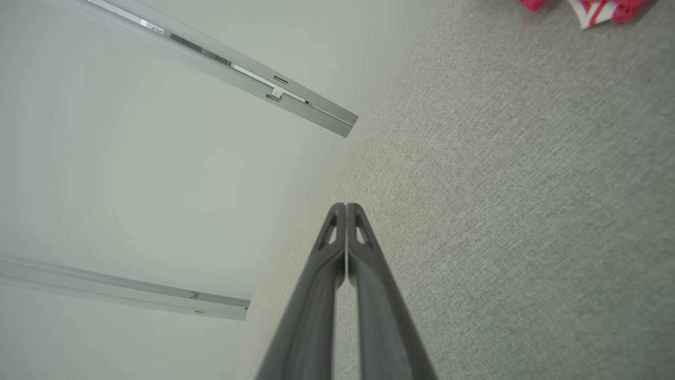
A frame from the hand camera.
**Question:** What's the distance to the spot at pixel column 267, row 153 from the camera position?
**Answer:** Roughly 78.1 cm.

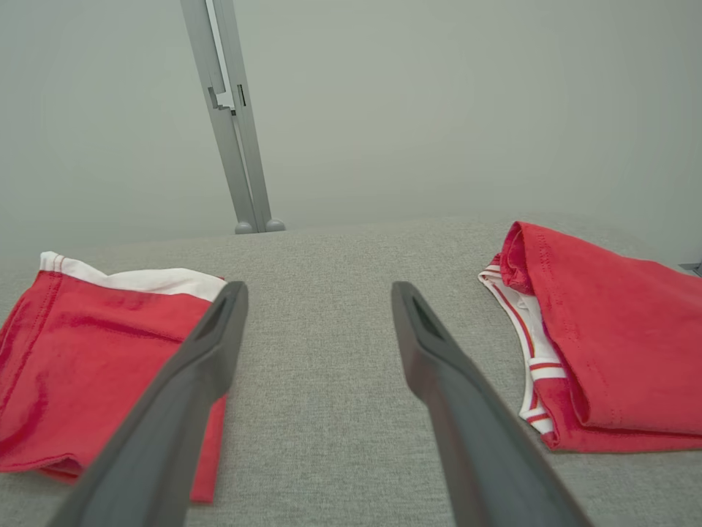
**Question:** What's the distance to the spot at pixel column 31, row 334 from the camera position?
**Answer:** Roughly 21.8 cm.

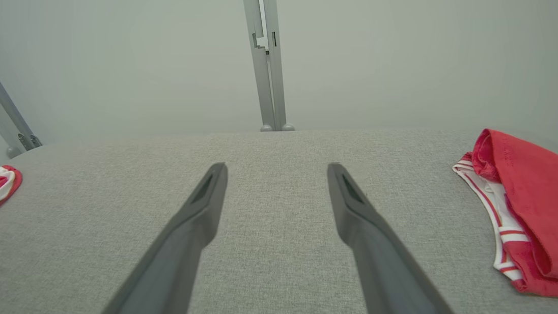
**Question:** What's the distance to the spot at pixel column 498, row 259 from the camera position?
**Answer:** Roughly 22.1 cm.

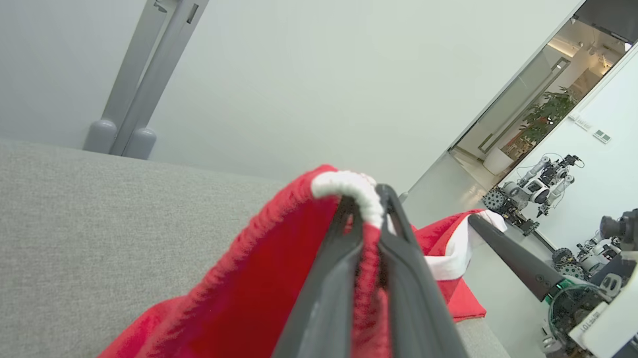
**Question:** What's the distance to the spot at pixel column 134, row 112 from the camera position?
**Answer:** Roughly 63.2 cm.

